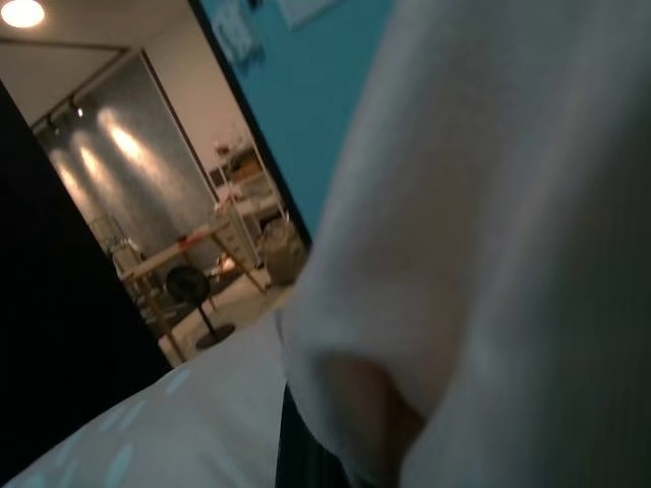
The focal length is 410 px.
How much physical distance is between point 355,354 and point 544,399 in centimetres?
2.8

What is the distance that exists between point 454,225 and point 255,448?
6.4 cm

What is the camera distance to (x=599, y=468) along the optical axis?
0.058 metres

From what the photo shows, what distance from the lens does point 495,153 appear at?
0.060 meters

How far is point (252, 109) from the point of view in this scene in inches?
30.06

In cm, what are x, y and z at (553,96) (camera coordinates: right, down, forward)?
(3.2, -2.0, 5.7)

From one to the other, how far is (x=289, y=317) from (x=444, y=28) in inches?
1.87

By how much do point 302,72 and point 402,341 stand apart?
2.326 ft

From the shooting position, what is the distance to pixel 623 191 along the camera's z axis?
56mm

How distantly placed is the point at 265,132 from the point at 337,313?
2.443ft

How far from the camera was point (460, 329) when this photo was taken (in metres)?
0.062

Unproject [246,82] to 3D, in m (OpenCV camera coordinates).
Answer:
(-0.146, -0.288, 0.754)

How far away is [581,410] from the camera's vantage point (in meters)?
0.058

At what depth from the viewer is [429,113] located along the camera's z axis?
0.191 feet

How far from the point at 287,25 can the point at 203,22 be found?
17.6 centimetres

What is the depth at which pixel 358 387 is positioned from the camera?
6.1 centimetres

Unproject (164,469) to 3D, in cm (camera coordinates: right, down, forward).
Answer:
(-3.7, 5.3, 9.5)

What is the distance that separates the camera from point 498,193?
0.060 metres
